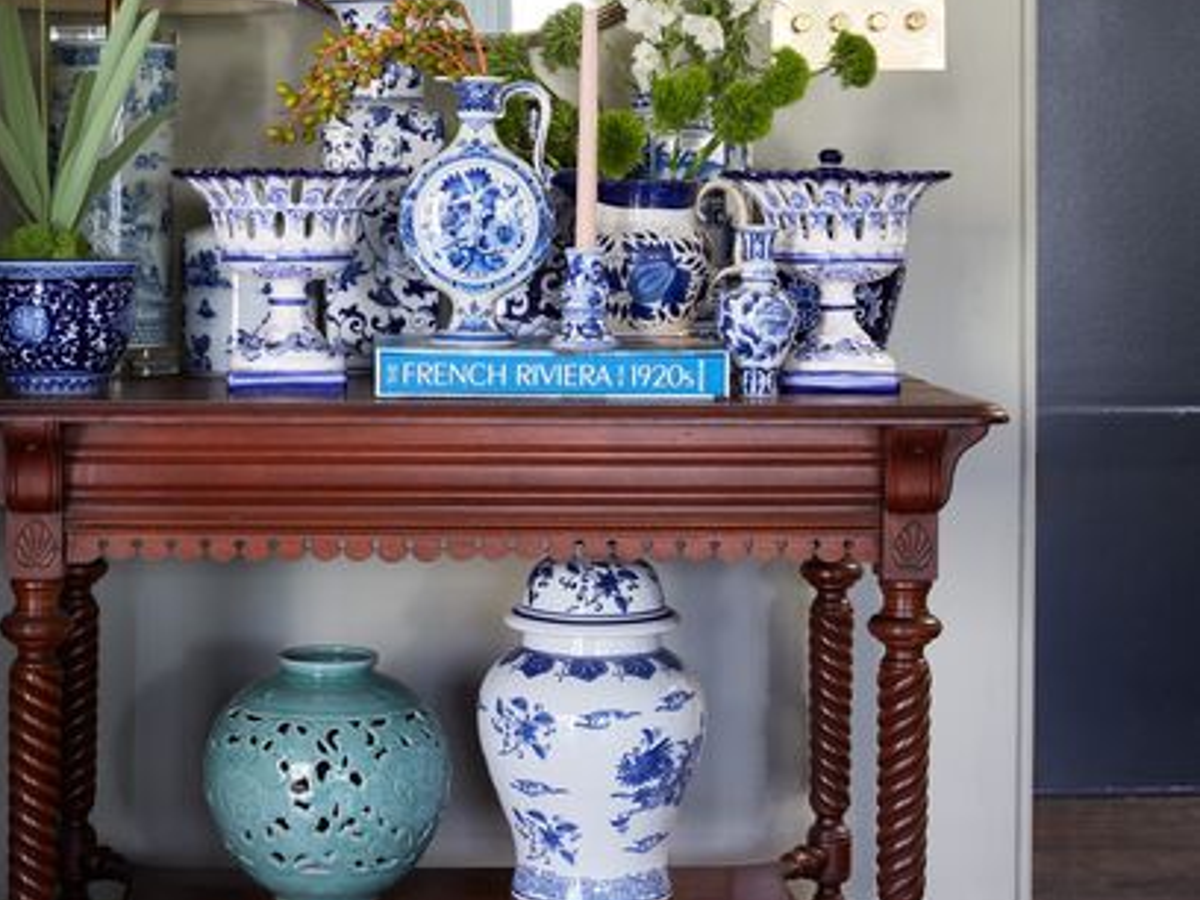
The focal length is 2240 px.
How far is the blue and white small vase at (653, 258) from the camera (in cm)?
246.9
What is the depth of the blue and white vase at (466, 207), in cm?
237.1
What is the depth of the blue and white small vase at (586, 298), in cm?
231.8
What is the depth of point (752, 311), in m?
2.357
